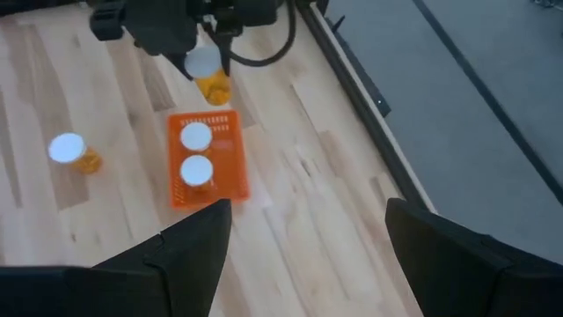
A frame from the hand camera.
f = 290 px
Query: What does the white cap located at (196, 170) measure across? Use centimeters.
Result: Around 4.6 cm across.
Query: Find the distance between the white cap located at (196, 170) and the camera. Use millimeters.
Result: That's 412 mm.
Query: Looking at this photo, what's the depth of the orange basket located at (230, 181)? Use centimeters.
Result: Approximately 48.0 cm.
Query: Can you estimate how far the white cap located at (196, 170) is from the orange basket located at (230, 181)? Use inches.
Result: Estimated: 3.2 in.
